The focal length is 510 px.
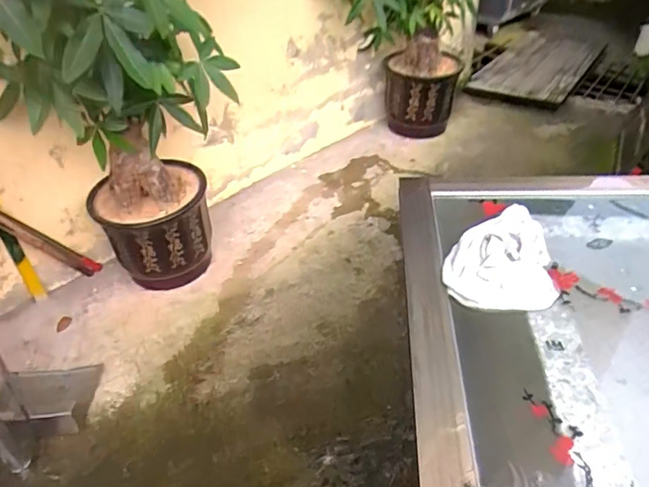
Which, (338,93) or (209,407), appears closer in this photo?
(209,407)

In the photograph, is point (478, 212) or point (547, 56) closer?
point (478, 212)

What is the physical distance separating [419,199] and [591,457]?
1.336 feet

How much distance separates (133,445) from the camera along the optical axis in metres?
1.278

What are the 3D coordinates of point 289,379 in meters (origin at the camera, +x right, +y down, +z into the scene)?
(-0.098, 0.380, 1.420)

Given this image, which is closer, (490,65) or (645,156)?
(645,156)

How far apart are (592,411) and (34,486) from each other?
1.238 metres

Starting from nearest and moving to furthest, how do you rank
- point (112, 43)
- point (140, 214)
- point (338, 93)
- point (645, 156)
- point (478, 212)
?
point (478, 212) → point (112, 43) → point (140, 214) → point (645, 156) → point (338, 93)

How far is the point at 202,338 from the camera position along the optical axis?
151.5cm

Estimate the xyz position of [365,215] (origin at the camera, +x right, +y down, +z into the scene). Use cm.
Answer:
(15.2, -10.4, 186.3)

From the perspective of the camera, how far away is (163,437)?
1299mm

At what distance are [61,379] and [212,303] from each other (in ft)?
1.506

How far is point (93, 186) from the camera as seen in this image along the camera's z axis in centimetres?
148.7

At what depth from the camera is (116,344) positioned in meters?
1.523

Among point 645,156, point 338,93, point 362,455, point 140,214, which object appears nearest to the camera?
point 362,455

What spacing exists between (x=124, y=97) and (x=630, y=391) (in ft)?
3.728

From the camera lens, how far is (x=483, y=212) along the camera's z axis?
2.516 feet

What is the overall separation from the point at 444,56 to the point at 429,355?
1.710m

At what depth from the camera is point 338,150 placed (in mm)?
2132

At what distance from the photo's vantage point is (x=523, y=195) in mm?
783

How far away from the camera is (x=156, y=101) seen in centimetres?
118.2

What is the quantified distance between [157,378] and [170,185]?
560 millimetres

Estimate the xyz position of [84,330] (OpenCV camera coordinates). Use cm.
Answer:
(-73.1, 26.6, 154.5)
